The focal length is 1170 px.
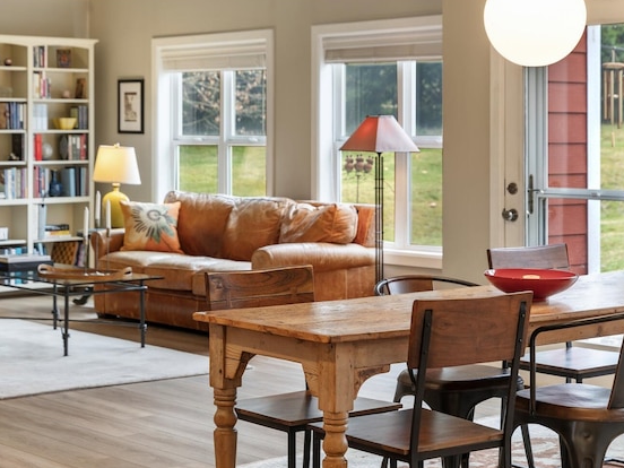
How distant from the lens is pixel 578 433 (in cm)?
342

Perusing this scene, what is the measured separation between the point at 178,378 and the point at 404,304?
9.37 feet

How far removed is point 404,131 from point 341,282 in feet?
3.48

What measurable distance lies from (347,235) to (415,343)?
469cm

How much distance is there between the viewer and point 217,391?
3.56 metres

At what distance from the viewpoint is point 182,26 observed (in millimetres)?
9478

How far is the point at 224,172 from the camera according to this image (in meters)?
9.42

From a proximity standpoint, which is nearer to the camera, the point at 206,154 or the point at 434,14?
the point at 434,14

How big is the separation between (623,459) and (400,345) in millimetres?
1772

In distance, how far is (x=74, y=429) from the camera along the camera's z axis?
5235 mm

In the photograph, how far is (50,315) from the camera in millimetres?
8721

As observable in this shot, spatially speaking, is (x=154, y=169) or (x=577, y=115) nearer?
(x=577, y=115)

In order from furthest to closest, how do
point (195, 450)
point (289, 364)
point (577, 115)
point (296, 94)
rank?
point (296, 94) > point (289, 364) > point (577, 115) > point (195, 450)

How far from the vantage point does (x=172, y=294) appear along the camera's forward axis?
7.92 meters

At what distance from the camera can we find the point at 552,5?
3945 mm

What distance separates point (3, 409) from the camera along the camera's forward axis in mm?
5630

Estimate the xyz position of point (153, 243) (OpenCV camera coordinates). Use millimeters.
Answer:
(-1161, 70, 8539)

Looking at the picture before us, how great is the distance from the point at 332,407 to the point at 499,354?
0.48 metres

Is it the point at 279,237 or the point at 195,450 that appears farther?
the point at 279,237

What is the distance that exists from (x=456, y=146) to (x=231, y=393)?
309cm

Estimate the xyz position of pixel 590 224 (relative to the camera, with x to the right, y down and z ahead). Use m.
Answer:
(1.39, -0.05, 5.83)

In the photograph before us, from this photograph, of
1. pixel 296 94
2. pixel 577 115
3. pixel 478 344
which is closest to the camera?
pixel 478 344

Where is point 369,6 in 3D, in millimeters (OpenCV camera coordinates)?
(392, -1564, 8027)
